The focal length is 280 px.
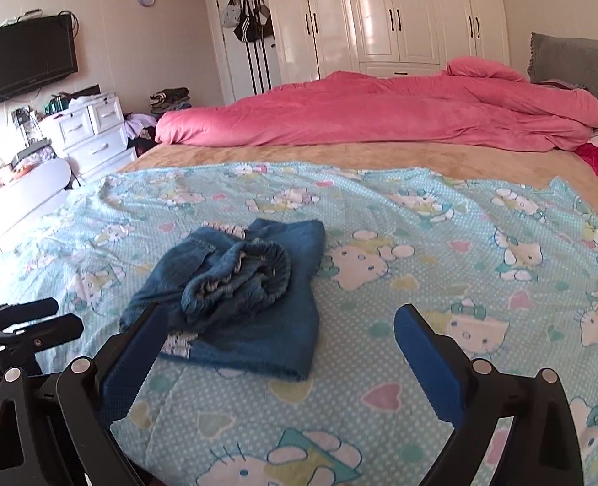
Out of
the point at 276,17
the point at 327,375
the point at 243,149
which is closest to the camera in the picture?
the point at 327,375

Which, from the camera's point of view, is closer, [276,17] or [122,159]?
[122,159]

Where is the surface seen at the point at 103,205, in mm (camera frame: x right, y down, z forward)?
(-482, -87, 567)

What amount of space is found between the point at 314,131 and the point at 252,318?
637 mm

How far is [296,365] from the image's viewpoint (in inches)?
8.55

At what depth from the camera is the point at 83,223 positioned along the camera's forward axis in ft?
1.713

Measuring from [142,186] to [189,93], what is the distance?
2514 millimetres

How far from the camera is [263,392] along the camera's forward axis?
0.700ft

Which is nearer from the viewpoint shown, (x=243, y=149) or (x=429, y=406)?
(x=429, y=406)

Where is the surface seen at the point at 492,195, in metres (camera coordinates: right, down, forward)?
(0.362, -0.082, 0.425)

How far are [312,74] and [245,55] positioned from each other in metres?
1.115

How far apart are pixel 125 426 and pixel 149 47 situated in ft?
9.191

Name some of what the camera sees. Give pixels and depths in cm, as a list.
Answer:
- pants (239, 299): 26.2 cm

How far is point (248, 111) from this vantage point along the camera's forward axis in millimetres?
837

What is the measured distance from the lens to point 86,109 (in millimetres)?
1163

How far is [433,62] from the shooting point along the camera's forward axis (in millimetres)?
2010

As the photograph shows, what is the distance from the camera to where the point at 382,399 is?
7.54 inches

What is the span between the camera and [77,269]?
0.365 m
